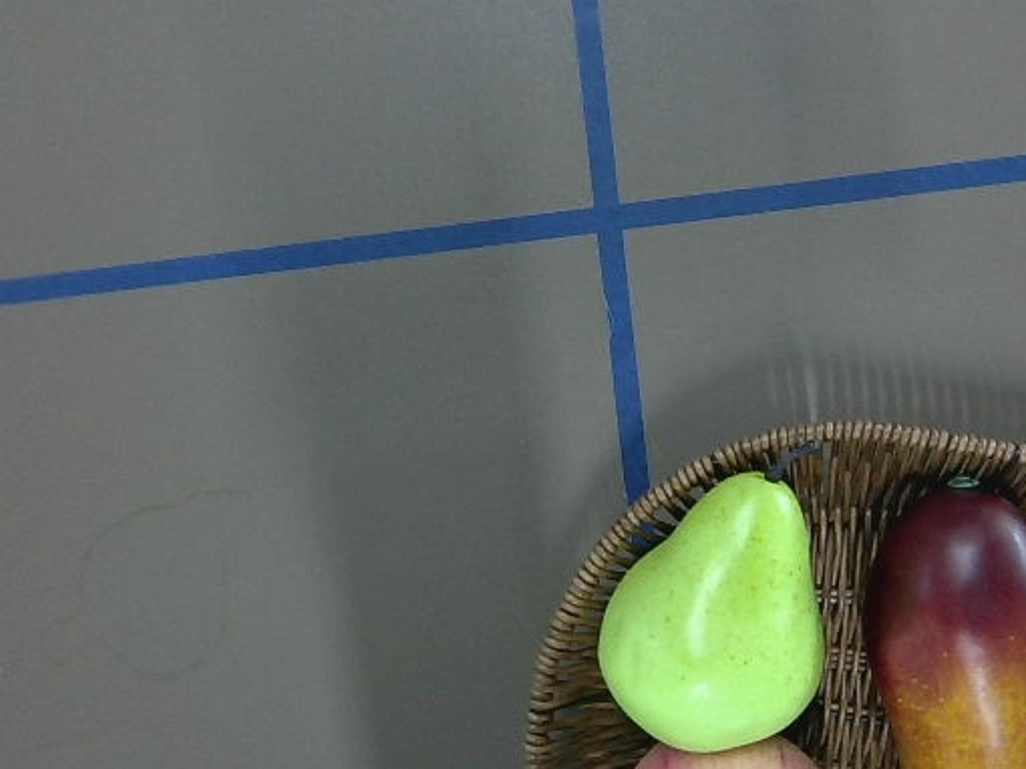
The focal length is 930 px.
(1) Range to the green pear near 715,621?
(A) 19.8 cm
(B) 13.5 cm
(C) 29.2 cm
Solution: (C)
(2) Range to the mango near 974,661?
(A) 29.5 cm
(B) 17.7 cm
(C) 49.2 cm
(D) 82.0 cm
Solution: (A)
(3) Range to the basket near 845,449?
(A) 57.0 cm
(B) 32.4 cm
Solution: (B)
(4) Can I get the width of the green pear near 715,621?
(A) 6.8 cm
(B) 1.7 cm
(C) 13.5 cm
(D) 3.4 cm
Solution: (A)
